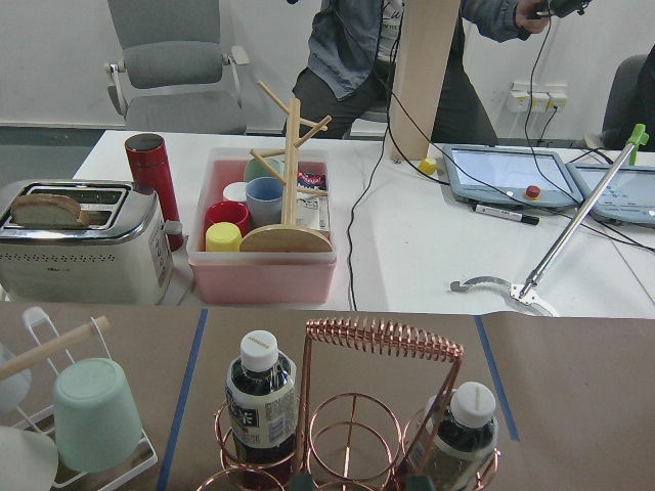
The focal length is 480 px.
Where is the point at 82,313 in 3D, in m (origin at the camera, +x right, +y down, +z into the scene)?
(-0.345, 0.092, 0.669)

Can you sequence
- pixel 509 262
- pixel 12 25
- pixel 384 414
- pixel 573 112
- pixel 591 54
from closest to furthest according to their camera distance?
pixel 384 414, pixel 509 262, pixel 12 25, pixel 591 54, pixel 573 112

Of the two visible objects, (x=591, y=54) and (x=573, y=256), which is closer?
(x=573, y=256)

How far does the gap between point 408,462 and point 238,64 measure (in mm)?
1926

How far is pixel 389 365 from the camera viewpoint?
0.632 meters

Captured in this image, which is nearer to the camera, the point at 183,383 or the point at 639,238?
the point at 183,383

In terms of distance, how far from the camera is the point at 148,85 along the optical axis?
2108mm

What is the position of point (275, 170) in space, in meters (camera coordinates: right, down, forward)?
(-0.100, -0.149, 0.910)

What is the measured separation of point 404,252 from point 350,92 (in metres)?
0.622

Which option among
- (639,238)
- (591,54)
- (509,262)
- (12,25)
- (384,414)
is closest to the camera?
(384,414)

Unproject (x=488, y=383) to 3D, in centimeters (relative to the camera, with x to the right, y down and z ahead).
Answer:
(20.9, 17.6, 62.1)

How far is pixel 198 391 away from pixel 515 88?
241.7 centimetres

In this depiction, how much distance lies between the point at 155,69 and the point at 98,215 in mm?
1575

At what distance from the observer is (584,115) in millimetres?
2601

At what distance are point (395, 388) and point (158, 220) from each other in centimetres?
43.9

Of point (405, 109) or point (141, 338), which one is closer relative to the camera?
point (141, 338)

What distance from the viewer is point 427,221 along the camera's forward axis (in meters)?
1.032

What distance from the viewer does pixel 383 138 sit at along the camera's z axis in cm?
124.7

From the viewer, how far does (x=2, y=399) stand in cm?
46.5

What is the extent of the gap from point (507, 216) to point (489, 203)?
48 millimetres

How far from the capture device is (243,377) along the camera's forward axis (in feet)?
1.288

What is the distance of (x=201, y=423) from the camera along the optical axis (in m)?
0.558

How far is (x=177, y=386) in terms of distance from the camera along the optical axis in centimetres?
59.3
